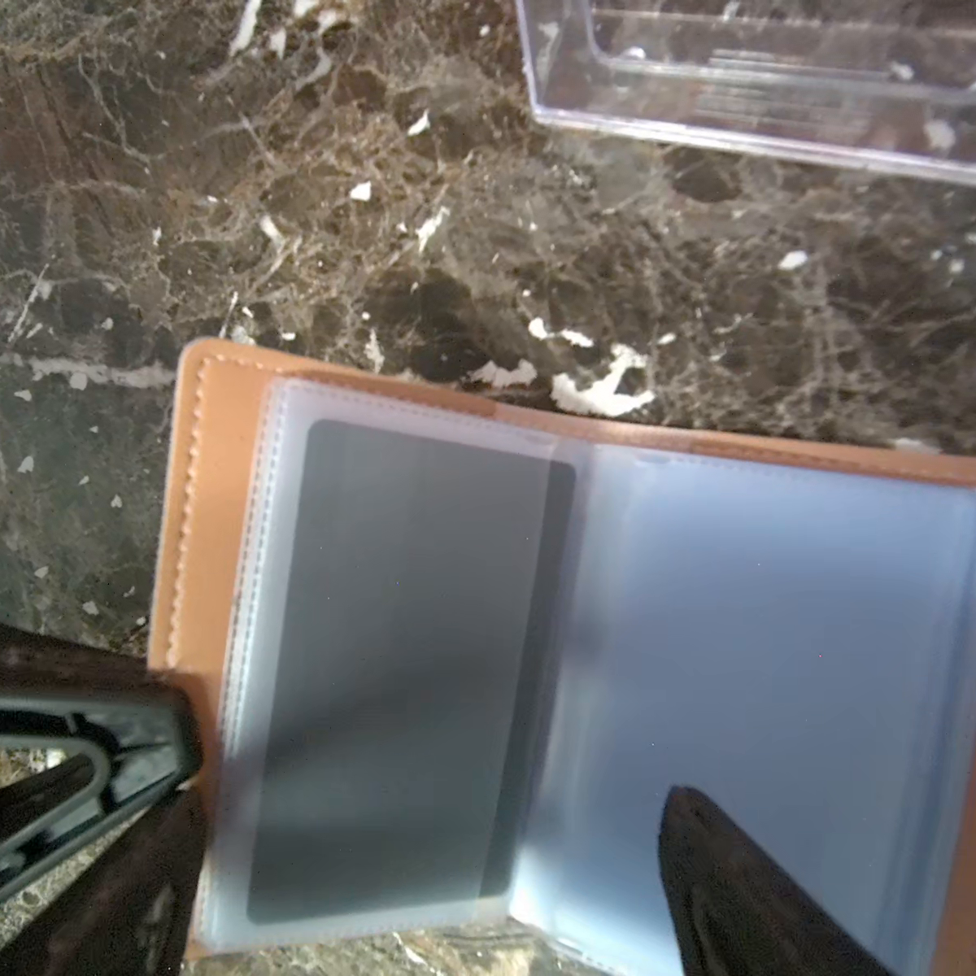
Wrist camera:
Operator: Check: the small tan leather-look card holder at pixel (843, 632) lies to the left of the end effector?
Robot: No
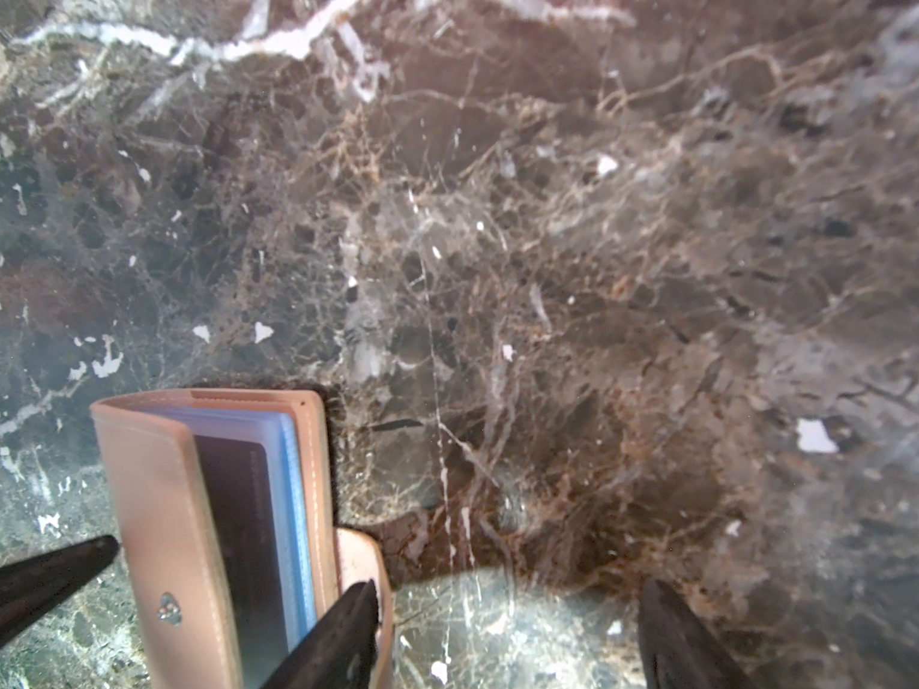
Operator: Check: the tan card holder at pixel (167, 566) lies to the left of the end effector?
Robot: Yes
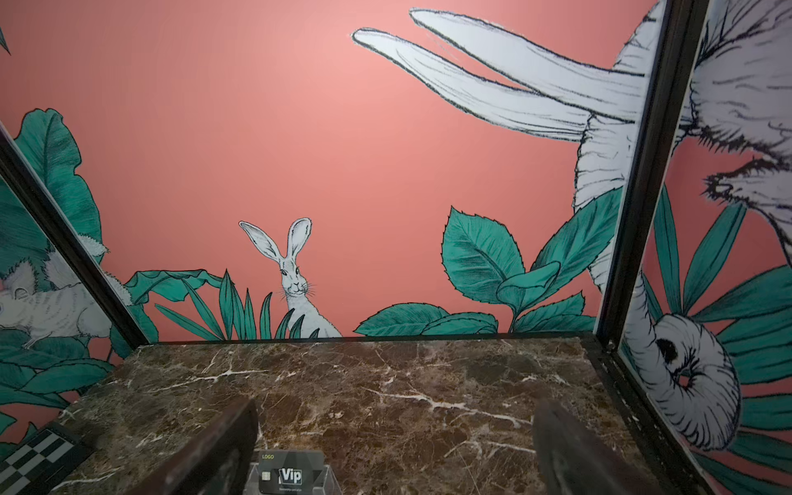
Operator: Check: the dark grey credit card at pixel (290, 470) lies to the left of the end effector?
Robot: Yes
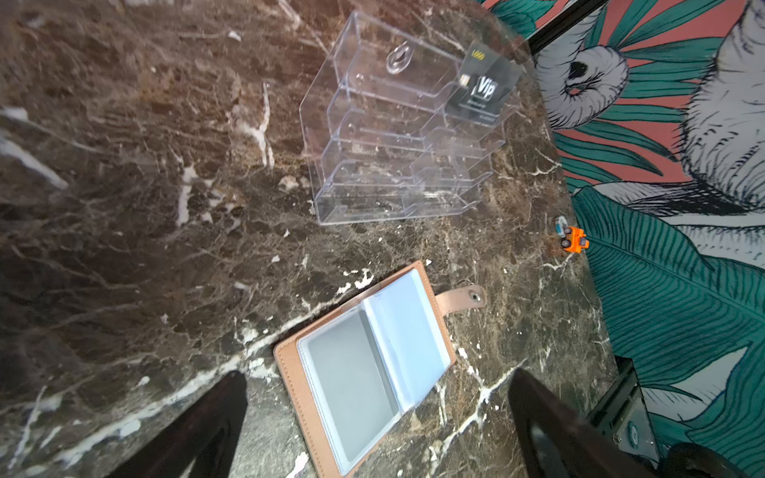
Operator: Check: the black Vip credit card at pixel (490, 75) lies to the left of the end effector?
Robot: No
